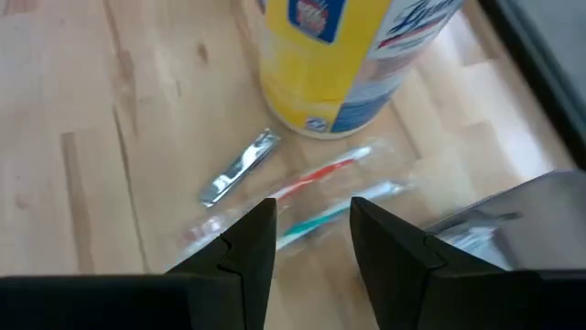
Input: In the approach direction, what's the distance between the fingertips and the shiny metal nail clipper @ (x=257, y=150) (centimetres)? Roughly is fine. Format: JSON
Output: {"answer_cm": 13}
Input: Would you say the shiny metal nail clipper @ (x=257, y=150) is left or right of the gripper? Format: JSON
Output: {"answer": "left"}
